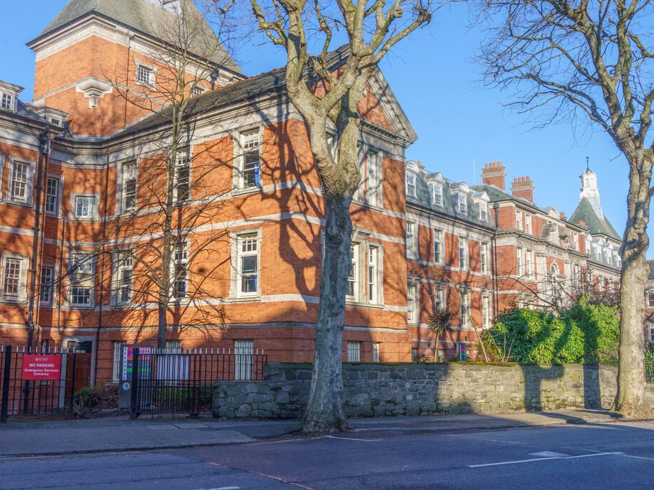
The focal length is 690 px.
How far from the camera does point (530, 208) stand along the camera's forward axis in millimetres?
53196

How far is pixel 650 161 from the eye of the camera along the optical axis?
2065 cm

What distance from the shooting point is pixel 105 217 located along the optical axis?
3117 centimetres

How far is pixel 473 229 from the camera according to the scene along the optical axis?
47.8m

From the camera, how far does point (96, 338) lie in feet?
99.5

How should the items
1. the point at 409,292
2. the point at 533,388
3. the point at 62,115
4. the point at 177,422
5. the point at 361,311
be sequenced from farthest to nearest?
the point at 409,292, the point at 62,115, the point at 361,311, the point at 533,388, the point at 177,422

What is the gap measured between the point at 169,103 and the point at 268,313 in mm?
14853

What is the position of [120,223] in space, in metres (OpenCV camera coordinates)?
(-8.89, -0.93, 29.69)

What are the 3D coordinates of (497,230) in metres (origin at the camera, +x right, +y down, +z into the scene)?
(12.49, -1.07, 50.53)

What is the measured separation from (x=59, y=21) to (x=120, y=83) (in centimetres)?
671

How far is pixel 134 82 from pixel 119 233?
25.6 ft

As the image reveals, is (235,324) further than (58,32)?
No

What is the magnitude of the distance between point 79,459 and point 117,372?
63.2 ft

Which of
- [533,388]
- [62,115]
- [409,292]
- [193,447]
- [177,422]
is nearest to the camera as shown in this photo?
[193,447]

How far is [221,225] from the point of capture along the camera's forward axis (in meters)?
26.6

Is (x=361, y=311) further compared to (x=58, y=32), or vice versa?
(x=58, y=32)

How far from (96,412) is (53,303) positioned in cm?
1068

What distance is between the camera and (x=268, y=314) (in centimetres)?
2459

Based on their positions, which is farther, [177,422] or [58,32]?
[58,32]

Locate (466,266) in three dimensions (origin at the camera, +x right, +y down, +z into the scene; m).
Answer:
(9.39, 1.45, 46.46)

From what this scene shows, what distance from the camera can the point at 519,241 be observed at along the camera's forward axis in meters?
51.0

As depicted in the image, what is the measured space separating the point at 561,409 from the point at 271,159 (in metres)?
13.3

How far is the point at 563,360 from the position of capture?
27.1 m
